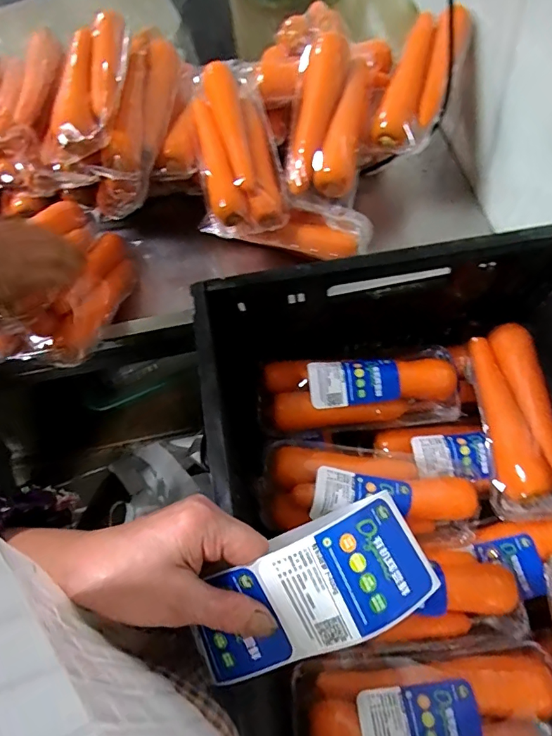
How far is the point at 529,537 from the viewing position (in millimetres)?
469

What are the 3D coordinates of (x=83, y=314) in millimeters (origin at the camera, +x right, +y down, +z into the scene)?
(-224, -63, 522)

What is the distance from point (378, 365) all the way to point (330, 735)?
34.1 centimetres

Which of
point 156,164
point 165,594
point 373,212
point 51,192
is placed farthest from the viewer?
point 373,212

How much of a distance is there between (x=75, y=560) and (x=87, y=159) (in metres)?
0.456

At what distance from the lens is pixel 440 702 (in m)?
0.376

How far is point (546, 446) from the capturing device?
47.3 centimetres

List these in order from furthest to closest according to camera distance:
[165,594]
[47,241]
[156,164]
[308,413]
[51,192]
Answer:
1. [51,192]
2. [156,164]
3. [308,413]
4. [47,241]
5. [165,594]

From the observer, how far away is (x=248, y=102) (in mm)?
584

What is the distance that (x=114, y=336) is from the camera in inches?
21.37

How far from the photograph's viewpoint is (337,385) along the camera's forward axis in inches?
19.70

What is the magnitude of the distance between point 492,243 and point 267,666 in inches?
15.75

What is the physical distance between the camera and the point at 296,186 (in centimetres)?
56.9

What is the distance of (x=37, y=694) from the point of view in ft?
0.416

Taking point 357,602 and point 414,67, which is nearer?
point 357,602

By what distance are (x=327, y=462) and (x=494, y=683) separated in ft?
0.776

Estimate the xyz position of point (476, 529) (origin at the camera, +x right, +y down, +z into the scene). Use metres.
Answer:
(0.220, 0.177, 0.491)

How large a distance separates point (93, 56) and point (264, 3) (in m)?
0.493

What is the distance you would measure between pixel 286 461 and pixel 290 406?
0.228 feet

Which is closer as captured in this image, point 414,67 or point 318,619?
point 318,619

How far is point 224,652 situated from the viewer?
27.7 centimetres

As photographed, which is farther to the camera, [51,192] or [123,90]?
[51,192]

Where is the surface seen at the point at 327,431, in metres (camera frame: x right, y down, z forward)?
(0.060, 0.073, 0.517)
